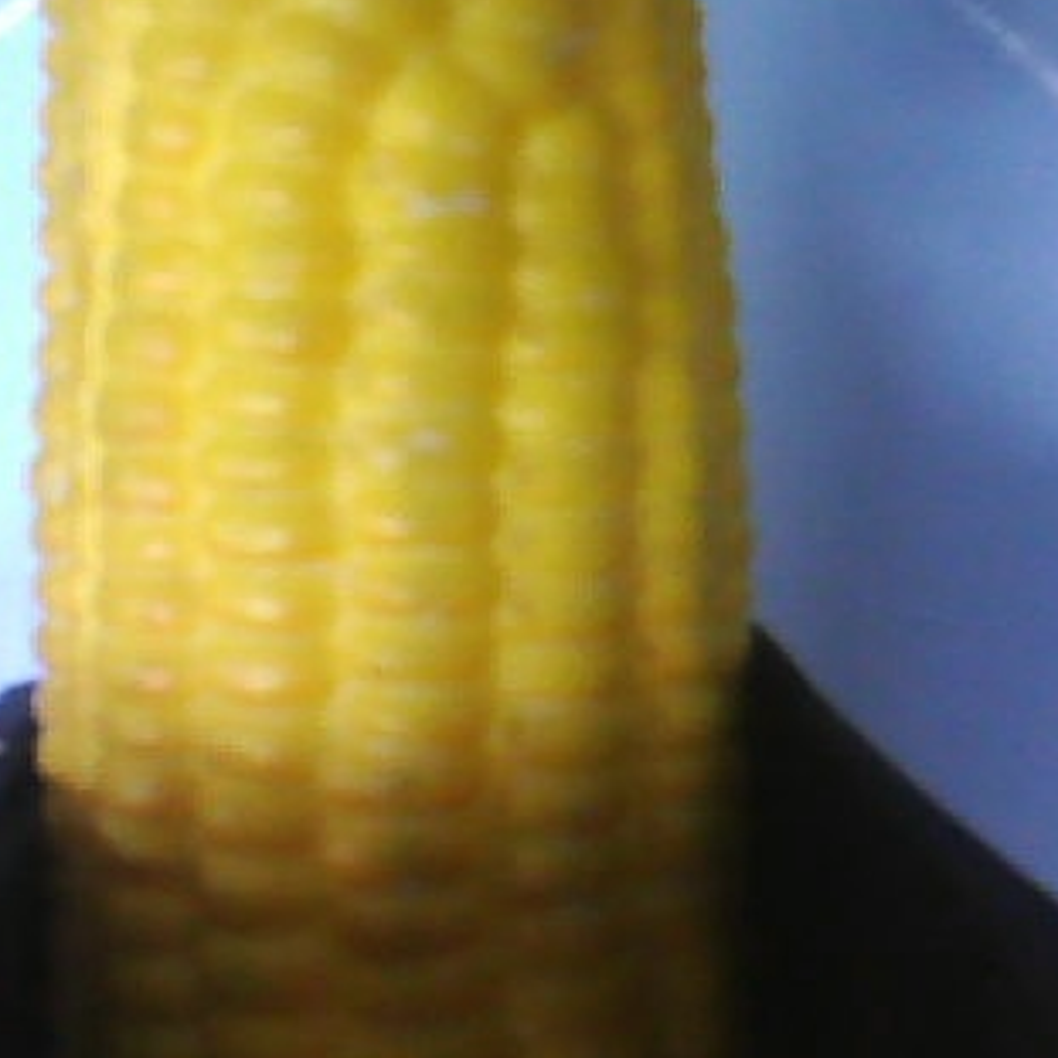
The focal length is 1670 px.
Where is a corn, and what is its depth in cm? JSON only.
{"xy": [392, 467], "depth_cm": 9.0}
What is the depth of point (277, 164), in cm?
9.1
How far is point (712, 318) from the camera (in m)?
0.101
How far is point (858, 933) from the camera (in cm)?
8.7
